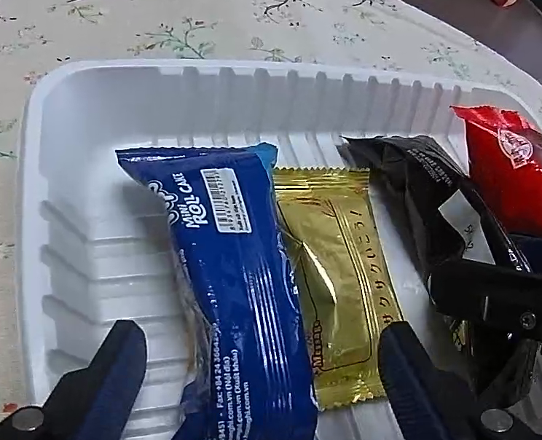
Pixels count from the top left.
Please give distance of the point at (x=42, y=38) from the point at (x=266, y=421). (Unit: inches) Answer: approx. 8.9in
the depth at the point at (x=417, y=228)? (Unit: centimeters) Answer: approx. 18.9cm
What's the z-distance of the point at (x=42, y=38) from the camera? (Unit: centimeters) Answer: approx. 21.7cm
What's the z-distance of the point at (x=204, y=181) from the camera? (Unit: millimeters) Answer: approx. 146mm
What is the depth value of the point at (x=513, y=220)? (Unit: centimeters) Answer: approx. 17.2cm
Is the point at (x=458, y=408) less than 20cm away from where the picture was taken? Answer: yes
